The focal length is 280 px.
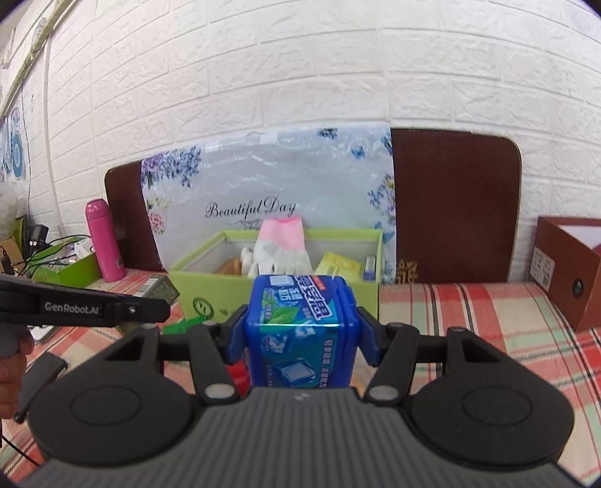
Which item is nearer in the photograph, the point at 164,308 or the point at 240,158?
the point at 164,308

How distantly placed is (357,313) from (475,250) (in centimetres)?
36.6

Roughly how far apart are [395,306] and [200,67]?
0.524 m

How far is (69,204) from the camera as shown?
0.664m

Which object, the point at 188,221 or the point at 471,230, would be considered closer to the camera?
the point at 471,230

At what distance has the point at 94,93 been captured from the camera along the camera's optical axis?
500mm

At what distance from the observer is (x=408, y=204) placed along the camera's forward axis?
0.395 metres

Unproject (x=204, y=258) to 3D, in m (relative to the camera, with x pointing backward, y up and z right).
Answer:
(-0.436, -0.025, -0.155)

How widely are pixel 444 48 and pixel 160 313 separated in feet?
1.594

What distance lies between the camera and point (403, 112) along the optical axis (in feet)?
1.209

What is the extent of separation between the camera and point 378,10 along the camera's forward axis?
31.2cm

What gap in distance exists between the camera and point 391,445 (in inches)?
1.56

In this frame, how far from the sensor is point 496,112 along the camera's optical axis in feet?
1.053

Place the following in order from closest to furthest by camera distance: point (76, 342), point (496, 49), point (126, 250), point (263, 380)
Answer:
point (263, 380) < point (496, 49) < point (76, 342) < point (126, 250)

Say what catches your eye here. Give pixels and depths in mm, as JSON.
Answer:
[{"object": "yellow packet", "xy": [339, 267], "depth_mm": 391}, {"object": "flowered bag", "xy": [263, 187], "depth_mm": 447}, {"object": "printed label", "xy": [300, 322], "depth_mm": 114}, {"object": "green box", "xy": [210, 285], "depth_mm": 339}, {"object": "pink bottle", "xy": [103, 240], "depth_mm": 533}, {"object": "pink-and-white glove", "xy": [282, 247], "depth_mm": 422}]

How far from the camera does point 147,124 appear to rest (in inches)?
19.31

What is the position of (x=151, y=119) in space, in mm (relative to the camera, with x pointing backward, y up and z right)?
(-483, 258, -310)

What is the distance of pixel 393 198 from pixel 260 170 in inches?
8.40
